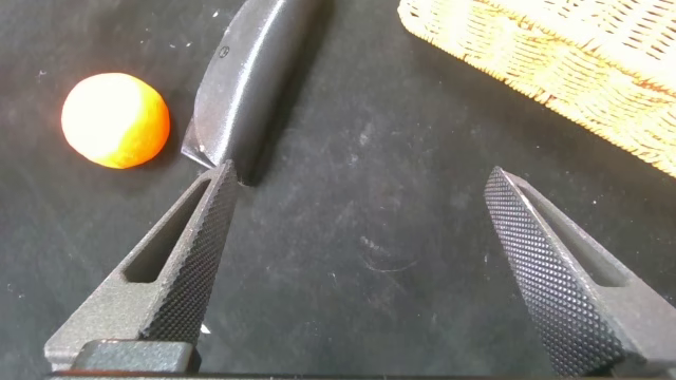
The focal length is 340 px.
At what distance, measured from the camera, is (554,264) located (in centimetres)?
8.6

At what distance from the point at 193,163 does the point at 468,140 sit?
8.37 inches

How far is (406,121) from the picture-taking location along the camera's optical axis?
24.7 centimetres

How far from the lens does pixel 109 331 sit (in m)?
0.08

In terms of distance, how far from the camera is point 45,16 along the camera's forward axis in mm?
369

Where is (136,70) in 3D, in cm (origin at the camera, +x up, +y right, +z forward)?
(11.6, -18.7, 32.0)

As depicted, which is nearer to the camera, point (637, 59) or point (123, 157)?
point (637, 59)

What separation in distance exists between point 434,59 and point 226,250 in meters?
0.21

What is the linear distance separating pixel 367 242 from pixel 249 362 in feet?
0.38

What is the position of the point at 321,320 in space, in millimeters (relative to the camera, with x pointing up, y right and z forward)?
(-85, -9, 231)

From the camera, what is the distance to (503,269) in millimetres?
211

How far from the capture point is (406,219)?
233mm

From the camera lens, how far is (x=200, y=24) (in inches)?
12.38

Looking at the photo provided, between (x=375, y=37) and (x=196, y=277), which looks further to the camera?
(x=375, y=37)

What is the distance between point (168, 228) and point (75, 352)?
41 millimetres

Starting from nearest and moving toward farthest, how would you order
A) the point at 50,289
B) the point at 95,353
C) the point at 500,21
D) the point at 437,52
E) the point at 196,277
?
the point at 95,353 → the point at 196,277 → the point at 500,21 → the point at 437,52 → the point at 50,289

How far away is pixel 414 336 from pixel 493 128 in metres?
0.15

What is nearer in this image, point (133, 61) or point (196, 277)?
point (196, 277)

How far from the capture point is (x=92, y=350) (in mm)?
71

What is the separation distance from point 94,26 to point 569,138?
0.44m

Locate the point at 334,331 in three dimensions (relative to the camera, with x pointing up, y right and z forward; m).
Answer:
(-0.092, -0.001, 0.228)

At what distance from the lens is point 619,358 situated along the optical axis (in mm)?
66

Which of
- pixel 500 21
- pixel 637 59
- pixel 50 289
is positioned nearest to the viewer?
pixel 637 59
